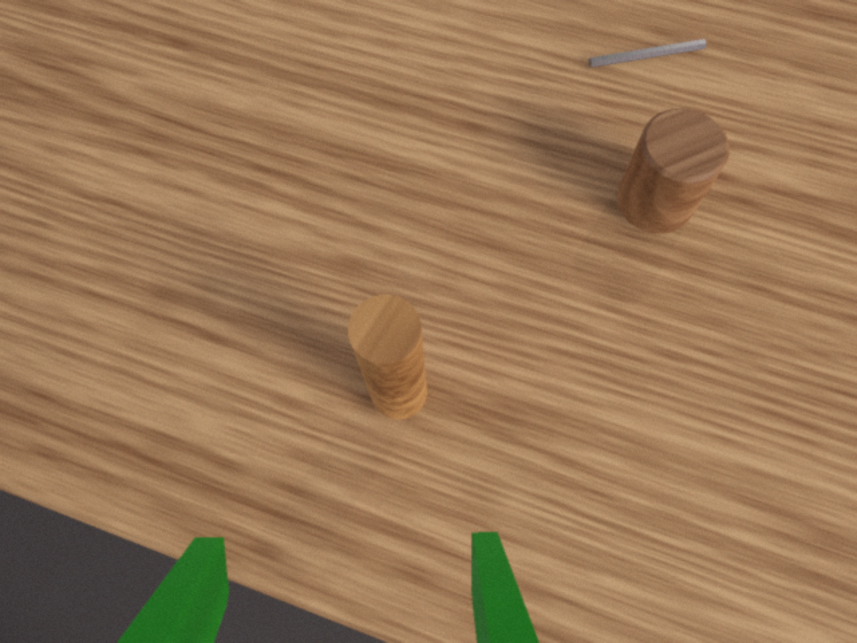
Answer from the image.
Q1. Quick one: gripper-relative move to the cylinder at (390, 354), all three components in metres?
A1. 0.003 metres right; 0.003 metres up; 0.083 metres forward.

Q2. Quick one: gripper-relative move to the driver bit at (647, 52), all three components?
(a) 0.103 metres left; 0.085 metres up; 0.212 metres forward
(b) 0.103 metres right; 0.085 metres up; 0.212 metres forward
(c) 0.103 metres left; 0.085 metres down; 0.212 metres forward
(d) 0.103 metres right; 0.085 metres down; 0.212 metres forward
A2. (b) 0.103 metres right; 0.085 metres up; 0.212 metres forward

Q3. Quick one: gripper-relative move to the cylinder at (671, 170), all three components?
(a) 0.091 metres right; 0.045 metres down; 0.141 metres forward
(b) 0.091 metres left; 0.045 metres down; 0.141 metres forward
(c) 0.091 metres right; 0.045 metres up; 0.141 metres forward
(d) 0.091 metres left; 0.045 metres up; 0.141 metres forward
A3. (c) 0.091 metres right; 0.045 metres up; 0.141 metres forward

